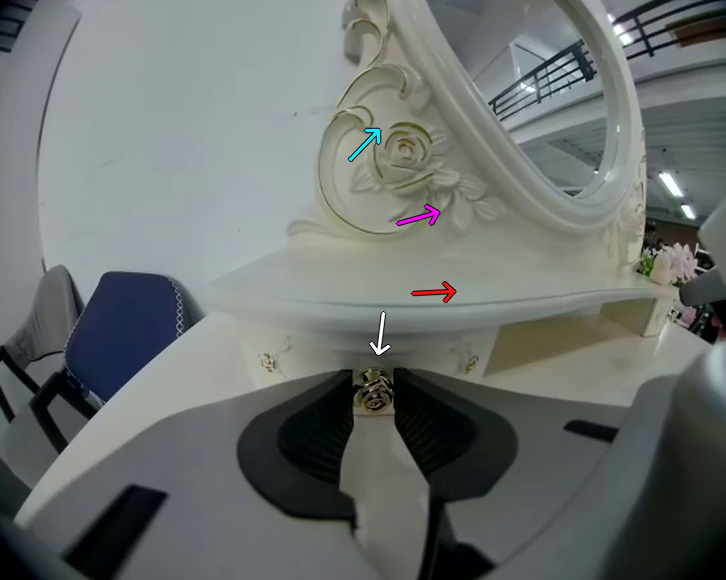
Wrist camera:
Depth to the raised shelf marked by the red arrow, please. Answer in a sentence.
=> The z-distance from the camera to the raised shelf marked by the red arrow is 9.9 centimeters.
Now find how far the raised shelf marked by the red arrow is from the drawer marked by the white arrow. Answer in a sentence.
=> Taking depth into account, the drawer marked by the white arrow and the raised shelf marked by the red arrow are 5.2 centimeters apart.
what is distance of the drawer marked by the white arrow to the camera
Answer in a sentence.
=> As far as I can tell, the drawer marked by the white arrow is 10.7 centimeters from the camera.
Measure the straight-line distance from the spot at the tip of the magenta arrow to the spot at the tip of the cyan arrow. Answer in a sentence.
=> Going straight from the spot at the tip of the magenta arrow to the spot at the tip of the cyan arrow covers 10.3 centimeters.
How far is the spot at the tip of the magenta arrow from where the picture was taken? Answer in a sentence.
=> The z-distance from the camera to the spot at the tip of the magenta arrow is 19.0 centimeters.
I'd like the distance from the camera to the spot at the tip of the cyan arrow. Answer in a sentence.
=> From where the picture was taken, the spot at the tip of the cyan arrow is about 16.0 centimeters away.
